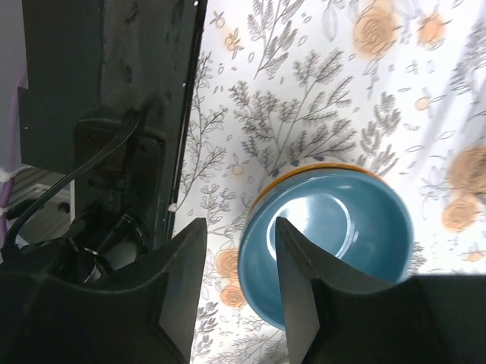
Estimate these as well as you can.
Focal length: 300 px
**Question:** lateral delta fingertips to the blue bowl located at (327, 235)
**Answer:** 0.07 meters right

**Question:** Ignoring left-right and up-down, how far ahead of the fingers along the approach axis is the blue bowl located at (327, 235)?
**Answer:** 0.04 meters

